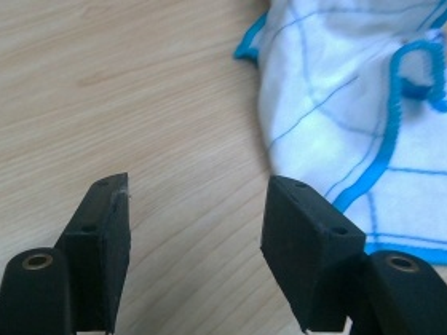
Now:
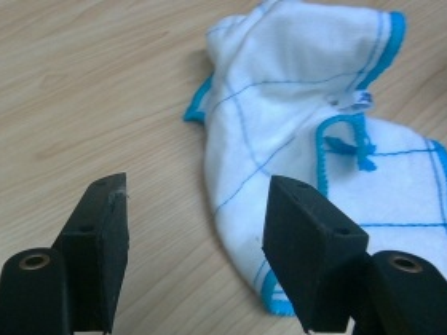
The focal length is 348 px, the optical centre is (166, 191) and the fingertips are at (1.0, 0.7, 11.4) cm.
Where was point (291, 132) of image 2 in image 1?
[354, 71]
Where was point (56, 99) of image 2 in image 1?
[99, 30]
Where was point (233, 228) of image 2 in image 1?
[290, 162]
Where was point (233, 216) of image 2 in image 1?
[290, 150]
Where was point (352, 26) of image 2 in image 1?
out of view
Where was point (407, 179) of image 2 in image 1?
out of view
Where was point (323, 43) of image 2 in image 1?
out of view
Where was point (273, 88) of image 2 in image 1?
[340, 18]
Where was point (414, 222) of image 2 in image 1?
out of view
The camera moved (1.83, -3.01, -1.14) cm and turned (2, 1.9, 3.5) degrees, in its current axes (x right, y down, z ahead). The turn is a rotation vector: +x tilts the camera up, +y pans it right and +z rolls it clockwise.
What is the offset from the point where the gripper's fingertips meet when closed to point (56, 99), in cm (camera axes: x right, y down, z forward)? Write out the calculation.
Same point in image 1: (99, 30)
Lens distortion: small
Without the rotation = (99, 30) rotated by (-2, -1.9, -3.5) degrees = (79, 48)
Shift in y = 48 − 99 = -51 px
Pixels from centre = 48 − 191 = -143 px
Depth = (focal length × move down − pixels from centre × move ahead) / shift = (348 × (-3.01) − (-143) × (-1.14)) / (-51) = (-1047.48 − 163.02) / (-51) = -1210.5 / (-51) = 23.7 cm
Right of the camera = (x − centre x) × depth / focal length = (56 − 166) × 23.7 / 348 = -7.5 cm
Down from the camera = (y − centre y) × depth / focal length = (99 − 191) × 23.7 / 348 = -6.3 cm
From the fingertips = (right, down, depth) − fingertips = (-7.5, -6.3, 23.7) − (1.0, 0.7, 11.4) = (-8.5, -7.0, 12.3) cm
Between the fingers? no
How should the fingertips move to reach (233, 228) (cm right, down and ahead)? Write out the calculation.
Same point in image 1: (290, 162)
Lens distortion: small
Without the rotation = (290, 162) rotated by (-2, -1.9, -3.5) degrees = (275, 167)
Shift in y = 167 − 228 = -61 px
Pixels from centre = 167 − 191 = -24 px
Depth = (focal length × move down − pixels from centre × move ahead) / shift = (348 × (-3.01) − (-24) × (-1.14)) / (-61) = (-1047.48 − 27.36) / (-61) = -1074.84 / (-61) = 17.6 cm
Right of the camera = (x − centre x) × depth / focal length = (233 − 166) × 17.6 / 348 = 3.4 cm
Down from the camera = (y − centre y) × depth / focal length = (228 − 191) × 17.6 / 348 = 1.9 cm
From the fingertips = (right, down, depth) − fingertips = (3.4, 1.9, 17.6) − (1.0, 0.7, 11.4) = (2.4, 1.2, 6.2) cm
Between the fingers? no
